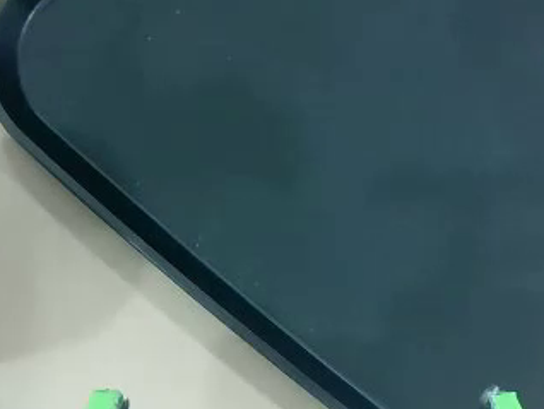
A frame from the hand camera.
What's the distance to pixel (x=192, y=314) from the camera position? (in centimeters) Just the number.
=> 26.0
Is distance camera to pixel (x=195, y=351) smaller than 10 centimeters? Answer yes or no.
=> no
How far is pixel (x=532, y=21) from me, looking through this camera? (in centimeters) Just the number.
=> 30.7
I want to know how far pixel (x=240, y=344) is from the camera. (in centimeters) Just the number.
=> 26.1
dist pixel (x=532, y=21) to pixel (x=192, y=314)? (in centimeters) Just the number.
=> 23.4
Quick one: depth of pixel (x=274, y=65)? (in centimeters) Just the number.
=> 28.0
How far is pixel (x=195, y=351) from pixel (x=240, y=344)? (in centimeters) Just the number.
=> 1.9
